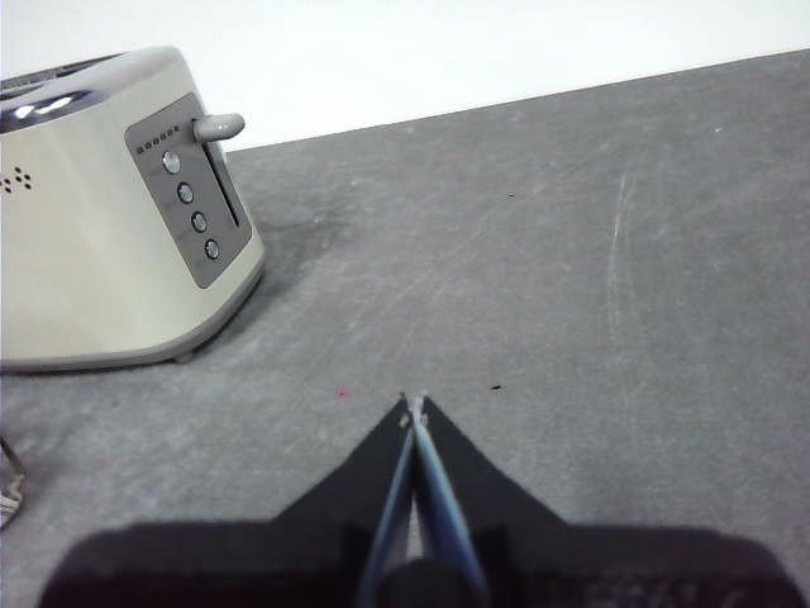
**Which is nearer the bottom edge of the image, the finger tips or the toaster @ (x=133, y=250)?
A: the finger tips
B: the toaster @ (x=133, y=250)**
A

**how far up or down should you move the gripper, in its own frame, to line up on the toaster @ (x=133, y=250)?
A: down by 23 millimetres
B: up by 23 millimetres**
A

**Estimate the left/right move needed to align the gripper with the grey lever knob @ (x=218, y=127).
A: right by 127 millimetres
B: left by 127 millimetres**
B

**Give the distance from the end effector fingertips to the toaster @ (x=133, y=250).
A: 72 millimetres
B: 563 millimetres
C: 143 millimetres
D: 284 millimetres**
D

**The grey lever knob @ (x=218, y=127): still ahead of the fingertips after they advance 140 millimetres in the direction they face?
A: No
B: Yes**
B

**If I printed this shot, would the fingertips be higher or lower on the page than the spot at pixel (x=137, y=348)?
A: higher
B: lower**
B

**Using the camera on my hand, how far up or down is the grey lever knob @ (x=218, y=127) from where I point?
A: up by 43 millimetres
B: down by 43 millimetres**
A

